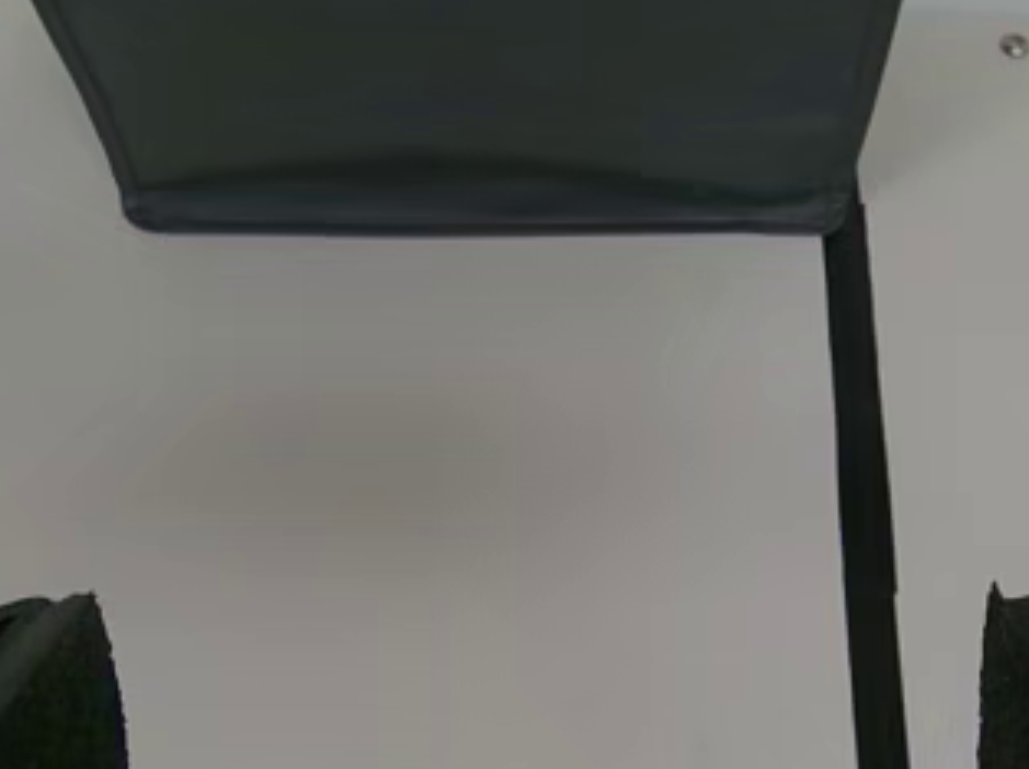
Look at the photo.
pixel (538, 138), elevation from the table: 6 cm
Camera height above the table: 43 cm
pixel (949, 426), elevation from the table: 0 cm
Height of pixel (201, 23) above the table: 11 cm
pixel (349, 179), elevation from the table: 3 cm
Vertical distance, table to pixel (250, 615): 0 cm
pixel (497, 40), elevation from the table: 11 cm
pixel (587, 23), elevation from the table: 12 cm
